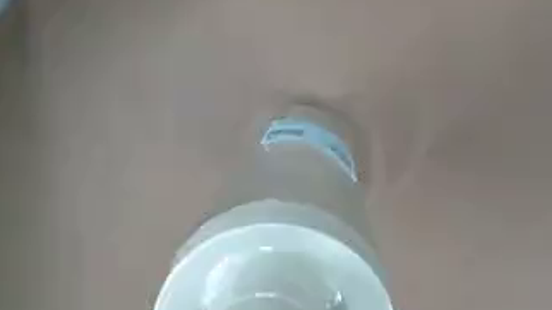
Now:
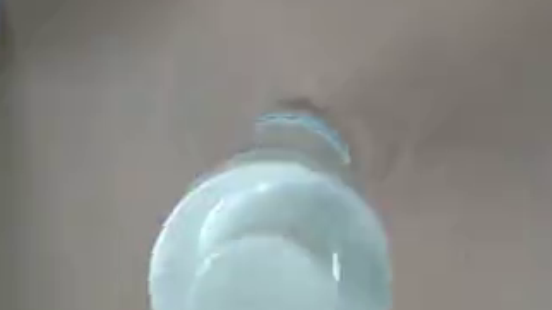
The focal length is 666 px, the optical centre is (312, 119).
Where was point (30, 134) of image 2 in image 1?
[38, 114]
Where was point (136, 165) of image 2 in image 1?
[142, 151]
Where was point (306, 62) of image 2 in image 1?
[319, 59]
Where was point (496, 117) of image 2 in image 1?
[505, 126]
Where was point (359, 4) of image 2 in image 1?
[375, 5]
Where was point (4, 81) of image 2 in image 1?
[16, 59]
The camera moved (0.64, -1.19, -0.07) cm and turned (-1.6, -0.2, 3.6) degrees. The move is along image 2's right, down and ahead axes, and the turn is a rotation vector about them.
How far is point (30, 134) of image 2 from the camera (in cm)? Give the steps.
Same point in image 1: (38, 114)
Lens distortion: small
Corrected for the turn = (38, 114) rotated by (1.6, 0.2, -3.6) degrees = (40, 113)
Disparity in y = 113 - 134 = -21 px
Pixels from centre = 113 - 119 = -6 px
Depth = (focal length · move down - pixels from centre · move ahead) / disparity = (666 · (-1.19) - (-6) · (-0.07)) / (-21) = (-792.54 - 0.42) / (-21) = -792.96 / (-21) = 37.8 cm
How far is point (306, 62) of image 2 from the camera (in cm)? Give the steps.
Same point in image 1: (319, 59)
Lens distortion: small
Corrected for the turn = (319, 59) rotated by (1.6, 0.2, -3.6) degrees = (317, 40)
Disparity in y = 40 - 62 = -22 px
Pixels from centre = 40 - 119 = -79 px
Depth = (focal length · move down - pixels from centre · move ahead) / disparity = (666 · (-1.19) - (-79) · (-0.07)) / (-22) = (-792.54 - 5.53) / (-22) = -798.07 / (-22) = 36.3 cm
